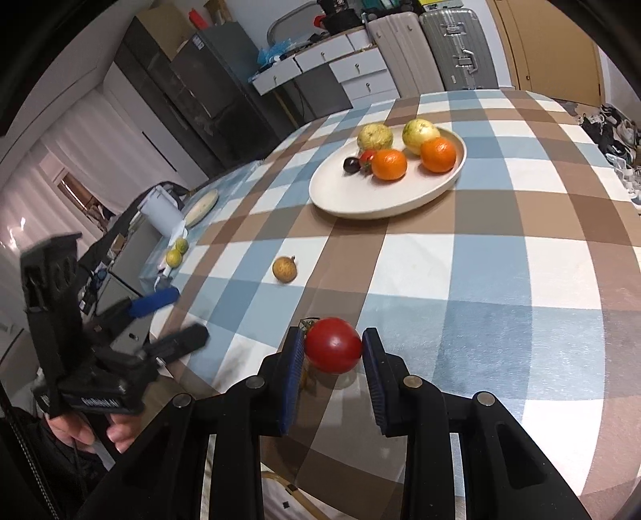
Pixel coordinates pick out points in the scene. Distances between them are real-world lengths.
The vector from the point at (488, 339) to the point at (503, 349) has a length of 1.3 cm.
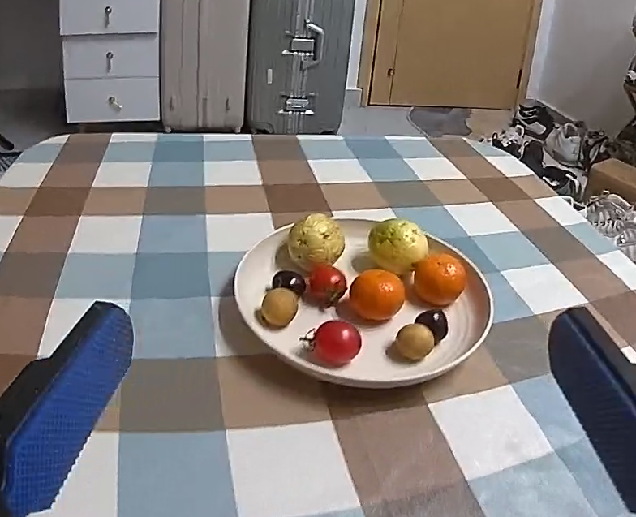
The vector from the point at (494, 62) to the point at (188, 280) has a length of 248.3 cm.
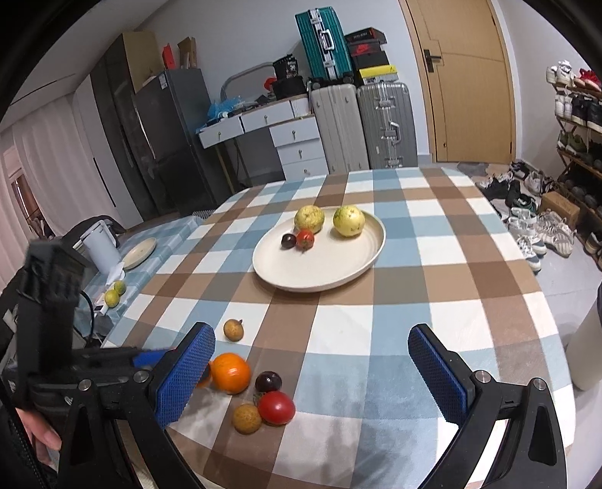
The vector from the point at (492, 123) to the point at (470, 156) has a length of 45.3 cm.
